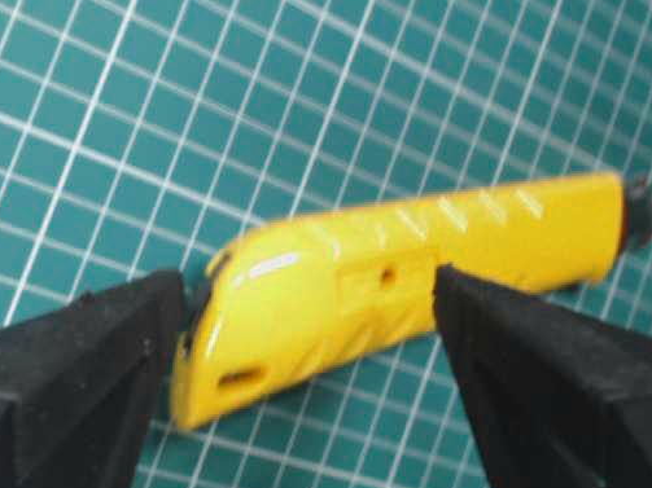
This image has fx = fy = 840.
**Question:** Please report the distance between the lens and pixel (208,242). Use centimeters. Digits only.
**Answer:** 18.3

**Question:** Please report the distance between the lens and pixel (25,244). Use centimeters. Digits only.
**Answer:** 16.6

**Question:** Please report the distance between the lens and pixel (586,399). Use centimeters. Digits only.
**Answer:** 9.1

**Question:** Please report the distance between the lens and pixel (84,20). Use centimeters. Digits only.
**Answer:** 16.8

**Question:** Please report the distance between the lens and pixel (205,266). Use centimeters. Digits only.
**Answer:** 18.3

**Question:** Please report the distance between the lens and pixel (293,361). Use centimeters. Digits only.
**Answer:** 17.3

